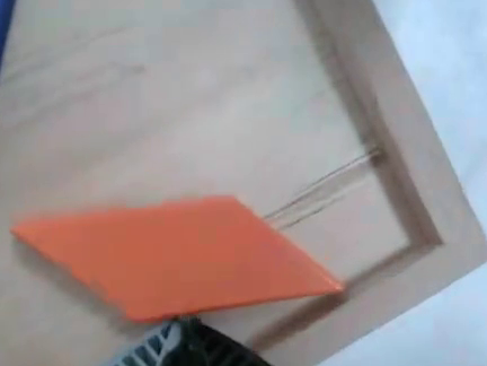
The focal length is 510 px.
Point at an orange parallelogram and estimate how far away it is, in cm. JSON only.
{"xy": [177, 256], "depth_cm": 11.5}
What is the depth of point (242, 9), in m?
0.114
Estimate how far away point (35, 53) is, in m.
0.113
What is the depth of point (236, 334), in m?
0.121
